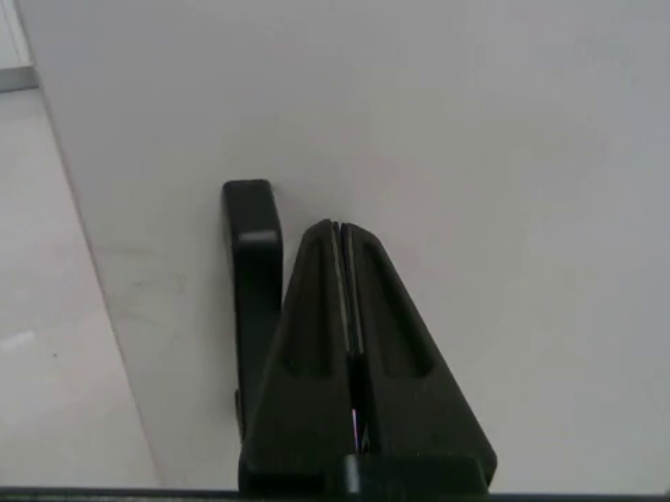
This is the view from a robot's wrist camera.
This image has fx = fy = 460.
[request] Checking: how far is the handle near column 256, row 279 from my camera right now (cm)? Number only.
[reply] 11.5
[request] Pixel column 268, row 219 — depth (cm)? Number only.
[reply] 11.3
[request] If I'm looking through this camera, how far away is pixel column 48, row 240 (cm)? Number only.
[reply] 116.8
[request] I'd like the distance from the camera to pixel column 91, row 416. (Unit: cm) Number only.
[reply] 79.4
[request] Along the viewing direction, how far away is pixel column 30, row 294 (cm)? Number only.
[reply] 100.7
